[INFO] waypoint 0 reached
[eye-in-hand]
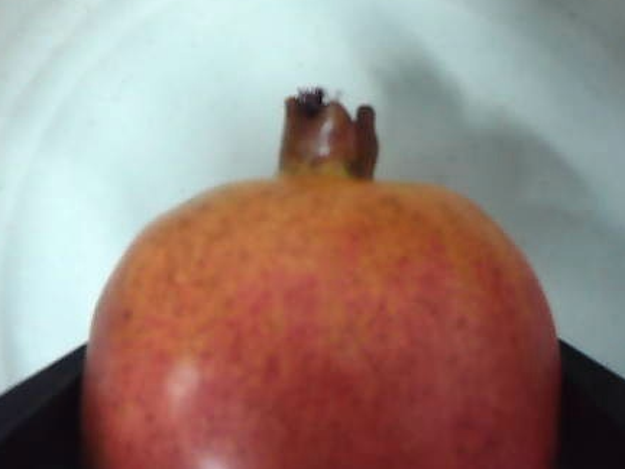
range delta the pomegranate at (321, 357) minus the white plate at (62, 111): -0.081 metres
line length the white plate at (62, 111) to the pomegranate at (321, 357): 0.111 metres
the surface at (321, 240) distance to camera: 0.081 metres
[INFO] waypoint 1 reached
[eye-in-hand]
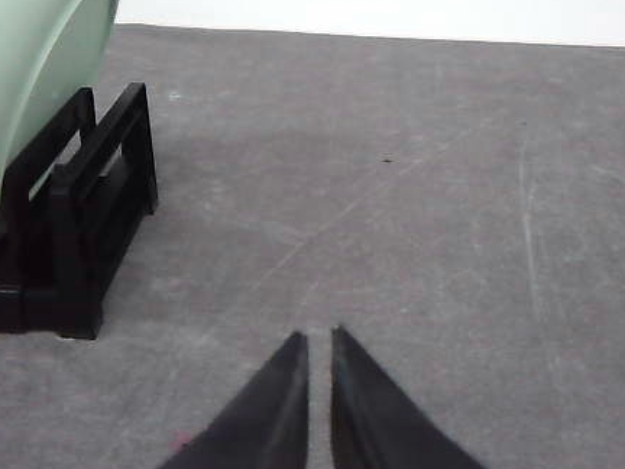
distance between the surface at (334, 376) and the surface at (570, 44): 0.683 metres
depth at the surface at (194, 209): 0.396 metres
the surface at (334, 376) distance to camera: 0.107 metres
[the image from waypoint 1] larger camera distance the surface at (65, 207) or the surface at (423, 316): the surface at (423, 316)
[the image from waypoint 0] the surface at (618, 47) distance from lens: 0.132 metres
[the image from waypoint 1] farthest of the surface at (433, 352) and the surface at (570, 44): the surface at (570, 44)
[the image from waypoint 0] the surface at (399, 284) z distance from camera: 0.081 metres
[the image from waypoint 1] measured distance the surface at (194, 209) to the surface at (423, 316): 0.155 metres
